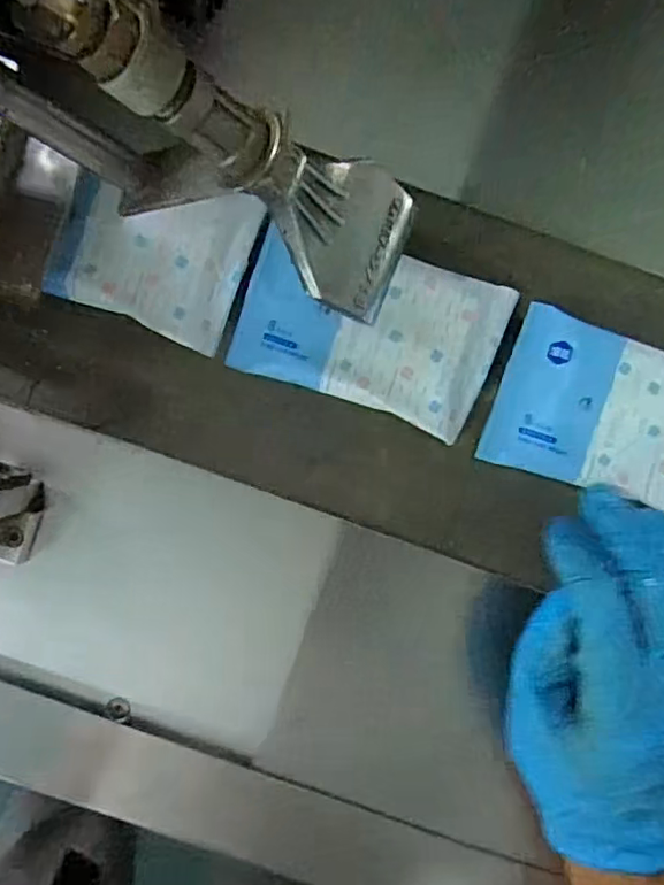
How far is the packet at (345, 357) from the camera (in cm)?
35.0
